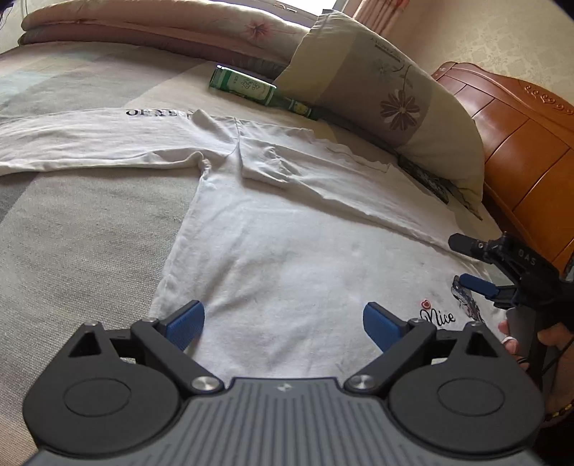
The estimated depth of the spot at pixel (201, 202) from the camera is 8 in.
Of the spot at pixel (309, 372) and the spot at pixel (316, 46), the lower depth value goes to the spot at pixel (309, 372).
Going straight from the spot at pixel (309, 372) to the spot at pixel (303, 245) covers 4 in.
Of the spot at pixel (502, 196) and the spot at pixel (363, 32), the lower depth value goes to the spot at pixel (363, 32).
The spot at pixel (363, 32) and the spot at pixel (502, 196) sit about 30 in from each other.
